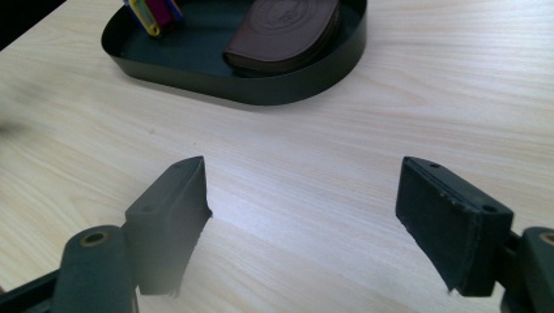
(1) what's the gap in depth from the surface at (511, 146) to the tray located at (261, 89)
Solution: It's 50 mm farther away.
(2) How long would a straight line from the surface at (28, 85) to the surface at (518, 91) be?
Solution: Close to 507 mm.
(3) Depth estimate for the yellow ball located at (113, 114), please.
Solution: I can't see the yellow ball here.
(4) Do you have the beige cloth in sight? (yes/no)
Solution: No.
